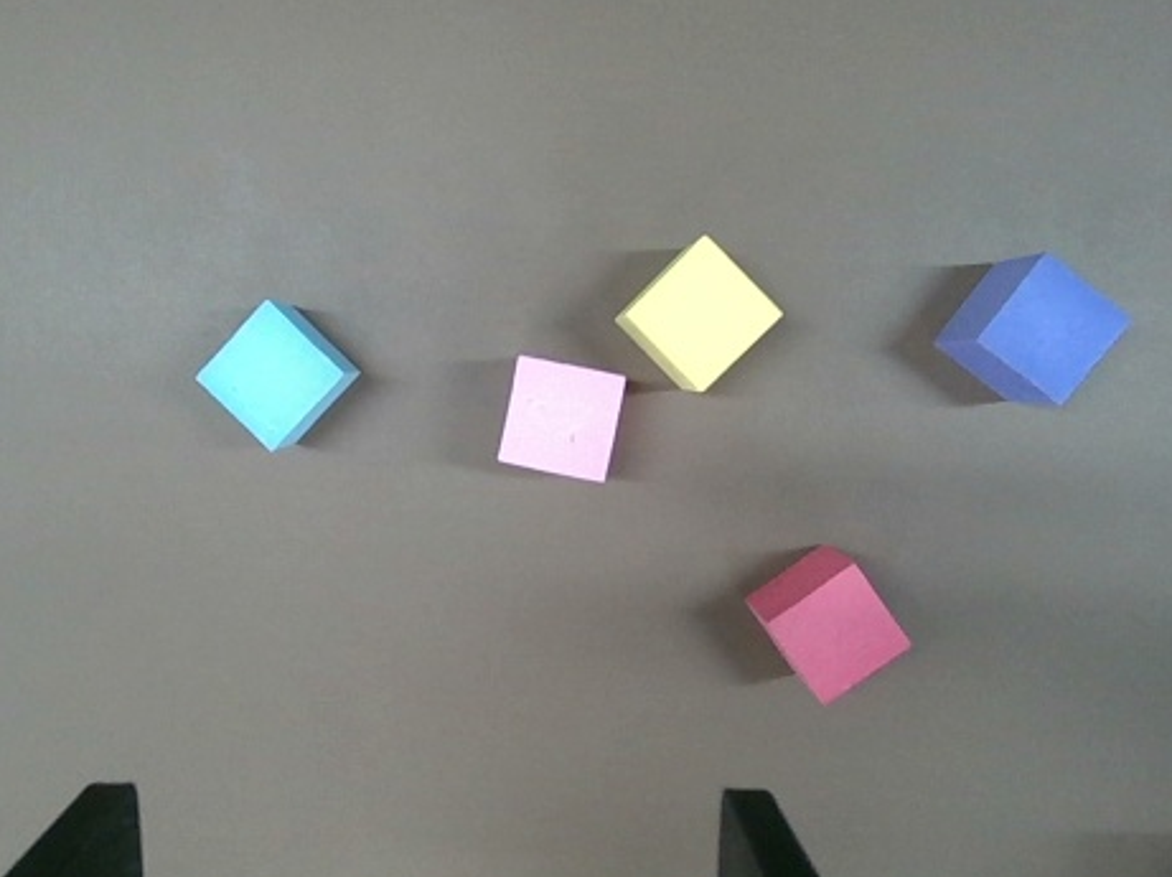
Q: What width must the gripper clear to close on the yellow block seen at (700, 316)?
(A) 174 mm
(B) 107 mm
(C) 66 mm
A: C
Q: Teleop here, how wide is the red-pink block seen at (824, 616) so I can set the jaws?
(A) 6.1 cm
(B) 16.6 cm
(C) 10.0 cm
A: A
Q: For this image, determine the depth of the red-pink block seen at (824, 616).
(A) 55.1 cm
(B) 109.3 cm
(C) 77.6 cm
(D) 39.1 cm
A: A
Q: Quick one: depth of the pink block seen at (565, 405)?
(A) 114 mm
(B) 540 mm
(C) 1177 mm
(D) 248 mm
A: B
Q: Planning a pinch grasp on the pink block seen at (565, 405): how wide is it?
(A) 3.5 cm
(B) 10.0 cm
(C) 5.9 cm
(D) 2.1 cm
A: C
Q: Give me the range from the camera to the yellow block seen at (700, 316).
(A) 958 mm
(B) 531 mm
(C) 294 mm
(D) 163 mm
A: B
